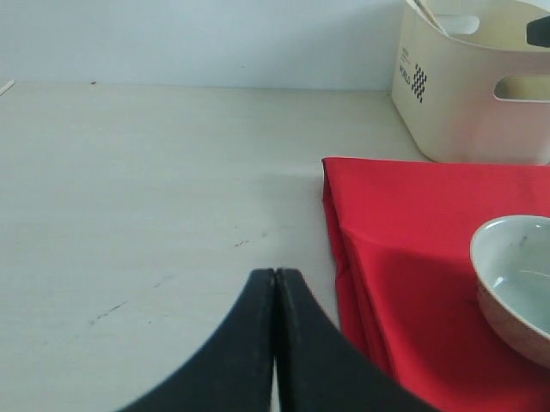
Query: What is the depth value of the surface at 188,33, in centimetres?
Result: About 59.3 centimetres.
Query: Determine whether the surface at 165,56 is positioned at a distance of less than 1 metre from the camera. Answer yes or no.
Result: Yes.
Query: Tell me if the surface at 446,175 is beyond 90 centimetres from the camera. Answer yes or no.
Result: No.
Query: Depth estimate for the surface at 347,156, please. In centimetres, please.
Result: About 49.1 centimetres.
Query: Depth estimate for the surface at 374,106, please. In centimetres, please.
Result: About 59.9 centimetres.
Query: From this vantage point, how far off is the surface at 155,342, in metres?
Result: About 0.285 metres.
